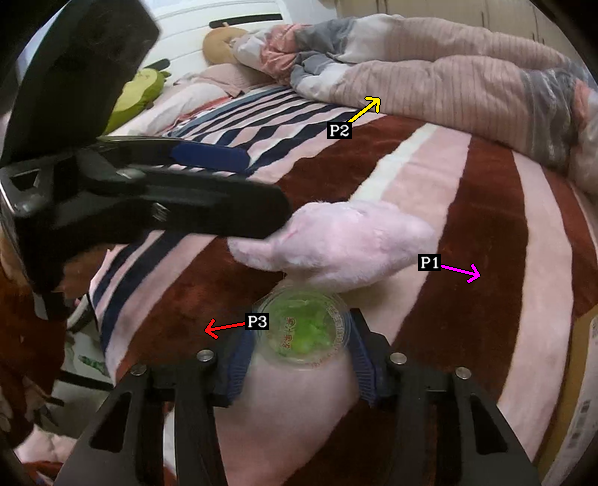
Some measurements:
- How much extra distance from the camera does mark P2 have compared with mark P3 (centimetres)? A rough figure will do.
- The range offset of mark P2 beyond mark P3 is 20 cm.
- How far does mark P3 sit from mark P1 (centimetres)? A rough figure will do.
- The straight-line distance between mark P1 and mark P3 is 18 cm.
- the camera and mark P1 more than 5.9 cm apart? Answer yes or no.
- Yes.
